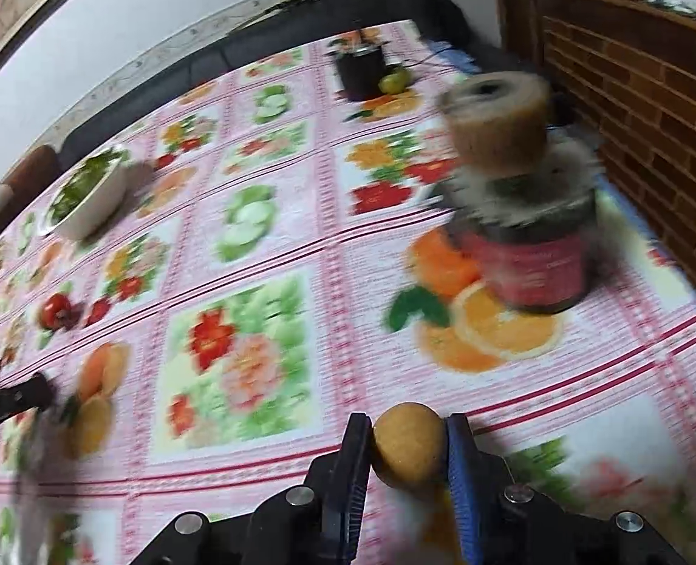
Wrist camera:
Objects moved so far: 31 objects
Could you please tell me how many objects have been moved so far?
So far, 31 objects have been moved.
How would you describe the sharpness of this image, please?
Rather blurry, especially away from the gripper.
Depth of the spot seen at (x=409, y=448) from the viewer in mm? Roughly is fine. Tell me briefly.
Somewhere near 100 millimetres.
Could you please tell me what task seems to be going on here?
A gripper is holding a round, tan object above a table, apparently to move it somewhere.
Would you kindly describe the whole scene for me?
A black two-jawed gripper holds a round, tan object over a table covered with a pink and white cloth printed with flowers and fruit. On the table are a jar with a red label, a white bowl of something green, a small red object and a dark container near the far end. A brick-patterned surface is visible on the right, and a pale wall is at the upper left.
